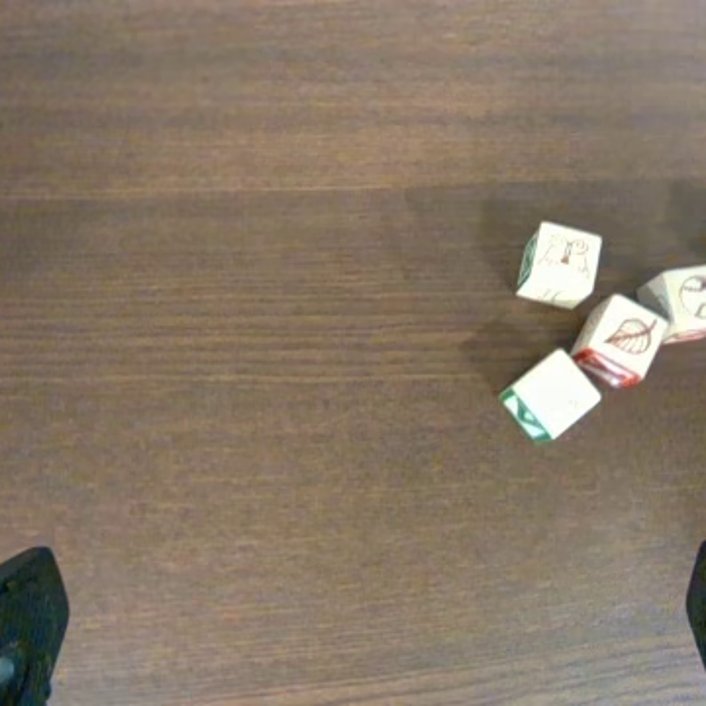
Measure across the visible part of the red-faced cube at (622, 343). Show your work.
True size ~ 3.4 cm
Edges: (587, 324), (652, 359)
Size in the image = sqrt((652 - 587)**2 + (359 - 324)**2) = 74 px
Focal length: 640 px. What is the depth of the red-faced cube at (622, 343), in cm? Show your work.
Distance = focal length * true size / size in the image = 640 * 3.4 / 74 = 29.4 cm
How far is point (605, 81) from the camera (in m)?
0.365
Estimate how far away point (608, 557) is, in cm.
30.3
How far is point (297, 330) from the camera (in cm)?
32.4
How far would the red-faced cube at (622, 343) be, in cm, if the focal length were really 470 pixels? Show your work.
Distance = focal length * true size / size in the image = 470 * 3.4 / 74 = 21.6 cm
